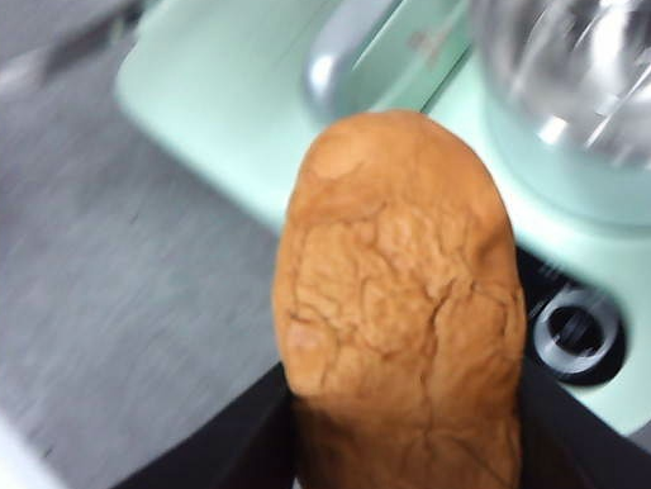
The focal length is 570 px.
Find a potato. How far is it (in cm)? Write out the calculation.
Location: (398, 311)
Endpoints: (274, 324), (524, 324)
Size in the image = 524 − 274 = 250 px
Physical size ≈ 4.7 cm
Depth = focal length × physical size ÷ size in the image = 570 × 4.7 ÷ 250 = 10.7 cm
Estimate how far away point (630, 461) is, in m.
0.08
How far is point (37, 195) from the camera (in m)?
0.44
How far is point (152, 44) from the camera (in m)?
0.34
